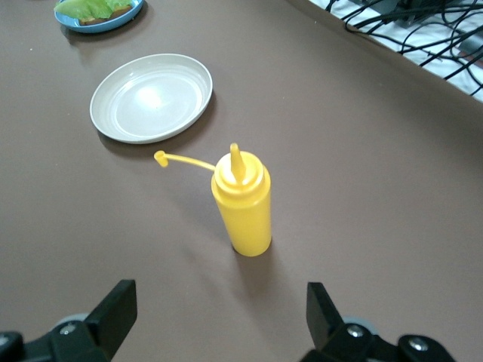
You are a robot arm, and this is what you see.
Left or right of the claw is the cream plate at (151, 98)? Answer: left
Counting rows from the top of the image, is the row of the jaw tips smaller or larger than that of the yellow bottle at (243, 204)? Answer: larger
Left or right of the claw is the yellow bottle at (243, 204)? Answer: right
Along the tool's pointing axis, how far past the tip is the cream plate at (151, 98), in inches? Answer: ~14 in
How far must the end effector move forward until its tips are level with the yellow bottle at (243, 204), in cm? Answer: ~6 cm
